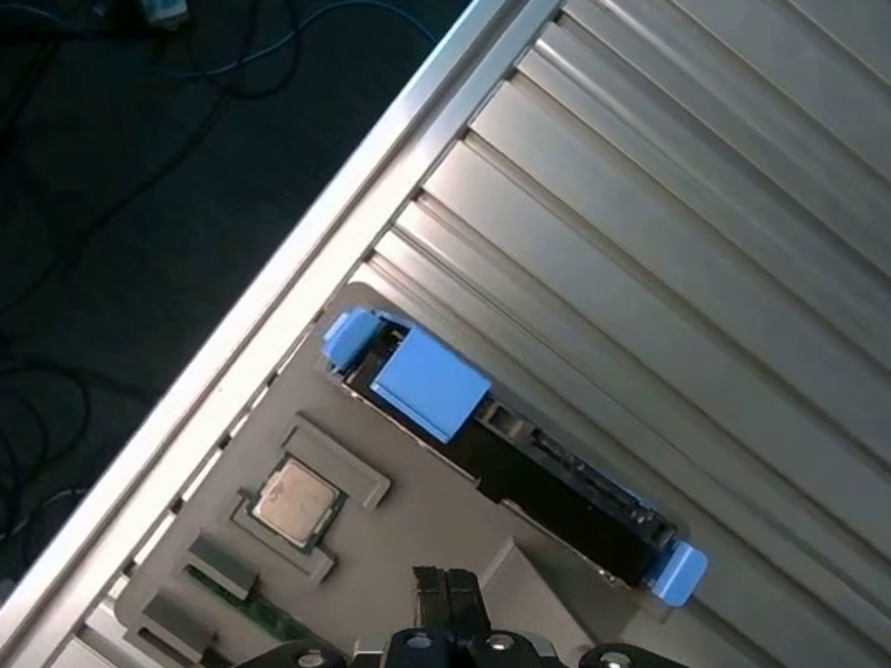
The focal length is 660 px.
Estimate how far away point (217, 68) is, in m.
1.136
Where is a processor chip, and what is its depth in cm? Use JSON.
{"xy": [295, 503], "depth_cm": 31.4}
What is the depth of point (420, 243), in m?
0.333
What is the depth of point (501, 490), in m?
0.178
